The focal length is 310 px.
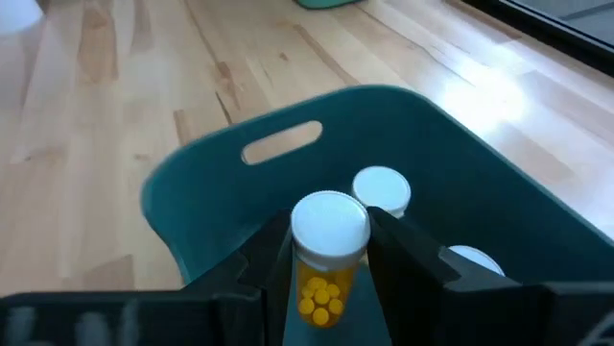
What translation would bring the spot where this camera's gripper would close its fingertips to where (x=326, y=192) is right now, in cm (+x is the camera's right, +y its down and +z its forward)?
(-0.3, -1.1, -0.3)

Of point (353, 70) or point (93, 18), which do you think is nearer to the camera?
point (353, 70)

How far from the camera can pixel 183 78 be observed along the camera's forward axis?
0.33m

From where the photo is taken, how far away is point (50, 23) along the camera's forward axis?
444 millimetres

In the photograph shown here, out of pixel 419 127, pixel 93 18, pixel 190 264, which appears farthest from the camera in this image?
pixel 93 18

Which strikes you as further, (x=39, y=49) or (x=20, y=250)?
(x=39, y=49)

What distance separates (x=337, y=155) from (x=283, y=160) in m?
0.04

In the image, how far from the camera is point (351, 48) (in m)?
0.35

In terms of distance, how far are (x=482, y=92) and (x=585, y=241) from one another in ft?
0.70

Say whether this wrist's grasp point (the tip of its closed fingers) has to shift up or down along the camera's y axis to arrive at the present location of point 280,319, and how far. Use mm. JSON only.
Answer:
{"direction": "down", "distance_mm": 21}

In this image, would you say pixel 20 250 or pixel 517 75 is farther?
pixel 517 75

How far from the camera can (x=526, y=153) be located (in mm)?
239

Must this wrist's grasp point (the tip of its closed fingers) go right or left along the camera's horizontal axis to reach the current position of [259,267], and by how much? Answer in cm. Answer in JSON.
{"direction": "left", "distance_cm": 2.0}

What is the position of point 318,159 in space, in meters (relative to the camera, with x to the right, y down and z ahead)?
(0.008, -0.007, 0.190)

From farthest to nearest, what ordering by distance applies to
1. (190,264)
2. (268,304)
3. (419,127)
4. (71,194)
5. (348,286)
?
(71,194) → (419,127) → (190,264) → (348,286) → (268,304)

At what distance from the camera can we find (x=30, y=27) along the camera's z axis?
1.344 feet

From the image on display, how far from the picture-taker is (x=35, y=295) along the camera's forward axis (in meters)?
0.04

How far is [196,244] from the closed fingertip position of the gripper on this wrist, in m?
0.08

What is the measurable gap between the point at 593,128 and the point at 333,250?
0.929 ft

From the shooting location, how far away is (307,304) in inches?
4.21

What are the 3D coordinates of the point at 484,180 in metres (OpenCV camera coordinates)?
(0.083, 0.005, 0.143)

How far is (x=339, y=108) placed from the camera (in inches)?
6.82

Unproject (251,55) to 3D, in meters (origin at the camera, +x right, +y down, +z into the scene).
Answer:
(-0.061, -0.131, 0.355)

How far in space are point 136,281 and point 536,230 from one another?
21.3cm

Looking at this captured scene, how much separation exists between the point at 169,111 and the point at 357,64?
0.643 ft

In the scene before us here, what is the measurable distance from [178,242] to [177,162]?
1.40 inches

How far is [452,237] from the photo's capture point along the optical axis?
173 mm
